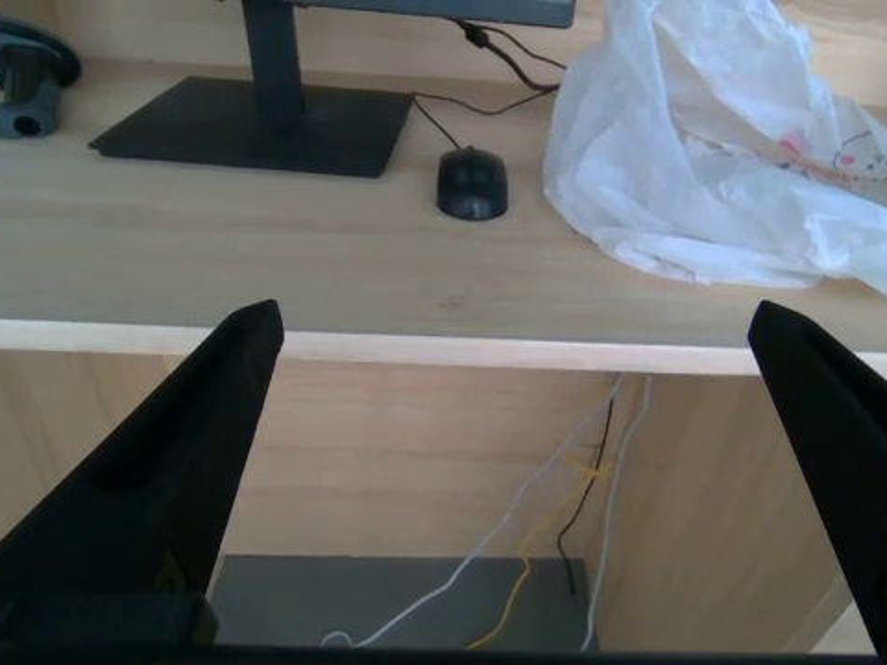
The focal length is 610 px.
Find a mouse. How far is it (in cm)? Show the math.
Location: (470, 181)
Endpoints: (438, 183), (507, 183)
Apparent size = 507 - 438 = 69 px
True size ≈ 4.8 cm
Depth = focal length × true size / apparent size = 610 × 4.8 / 69 = 42.4 cm
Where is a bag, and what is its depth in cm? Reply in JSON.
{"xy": [729, 176], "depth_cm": 34.3}
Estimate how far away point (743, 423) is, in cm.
64.3
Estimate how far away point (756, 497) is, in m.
0.619
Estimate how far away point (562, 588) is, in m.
1.167
